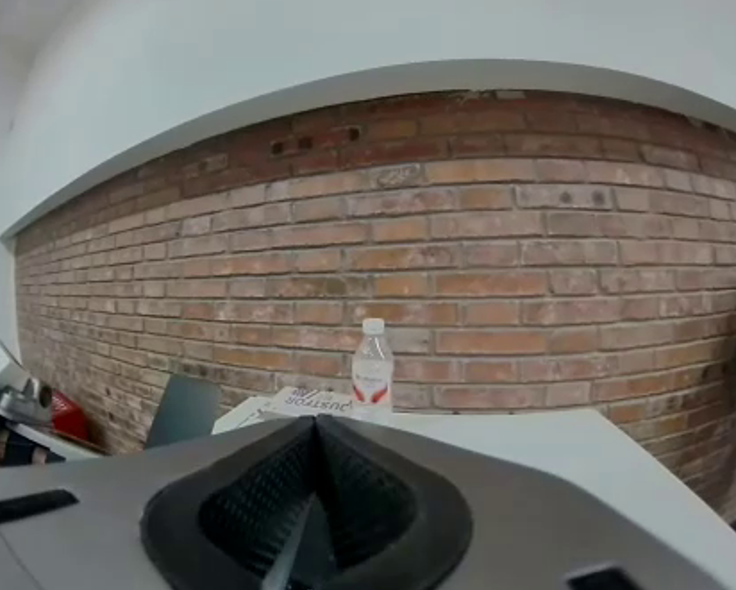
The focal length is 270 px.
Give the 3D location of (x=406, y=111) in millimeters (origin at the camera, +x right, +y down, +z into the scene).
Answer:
(101, -413, 550)

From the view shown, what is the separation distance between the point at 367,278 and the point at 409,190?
0.209 meters

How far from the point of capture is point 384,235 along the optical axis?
0.573 meters

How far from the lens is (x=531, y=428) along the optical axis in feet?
1.595

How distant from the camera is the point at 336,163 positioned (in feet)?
1.902

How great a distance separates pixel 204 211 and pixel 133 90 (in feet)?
1.539

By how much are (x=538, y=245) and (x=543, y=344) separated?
200 mm

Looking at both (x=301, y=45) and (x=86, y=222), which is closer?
(x=301, y=45)

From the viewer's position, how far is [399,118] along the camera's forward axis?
55.4 centimetres

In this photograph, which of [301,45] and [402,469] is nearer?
[402,469]

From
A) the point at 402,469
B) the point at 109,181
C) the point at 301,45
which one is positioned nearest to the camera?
the point at 402,469

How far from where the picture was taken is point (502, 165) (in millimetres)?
530

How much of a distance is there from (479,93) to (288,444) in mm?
728

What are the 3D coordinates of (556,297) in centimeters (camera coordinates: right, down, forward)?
(39.3, 0.8, 52.7)

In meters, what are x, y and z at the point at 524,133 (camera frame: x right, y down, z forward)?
(0.355, -0.344, 0.517)

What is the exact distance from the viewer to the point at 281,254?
610 millimetres

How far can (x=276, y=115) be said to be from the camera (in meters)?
0.535

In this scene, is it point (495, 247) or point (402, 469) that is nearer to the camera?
point (402, 469)

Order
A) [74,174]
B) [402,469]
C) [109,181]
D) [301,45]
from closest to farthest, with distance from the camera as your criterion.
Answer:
1. [402,469]
2. [301,45]
3. [74,174]
4. [109,181]

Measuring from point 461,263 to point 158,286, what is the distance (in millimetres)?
847

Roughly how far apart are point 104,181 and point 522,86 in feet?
4.586

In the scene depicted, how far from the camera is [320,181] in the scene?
23.13 inches

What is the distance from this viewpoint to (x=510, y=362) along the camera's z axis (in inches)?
21.47
